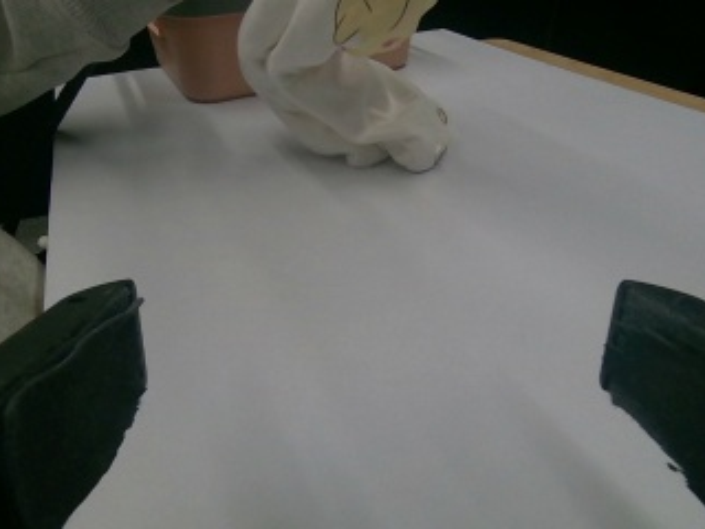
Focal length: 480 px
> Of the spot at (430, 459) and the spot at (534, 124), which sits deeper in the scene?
The more distant is the spot at (534, 124).
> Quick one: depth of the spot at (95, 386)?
The spot at (95, 386) sits about 2.6 in away.
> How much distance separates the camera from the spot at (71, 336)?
Close to 2.5 in.
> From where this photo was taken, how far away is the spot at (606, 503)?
About 6.0 in from the camera.
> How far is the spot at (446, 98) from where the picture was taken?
Roughly 17.8 in from the viewpoint.
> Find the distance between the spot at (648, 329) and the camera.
The depth is 3.1 in.
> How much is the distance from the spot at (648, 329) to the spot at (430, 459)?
The distance is about 4.2 in.
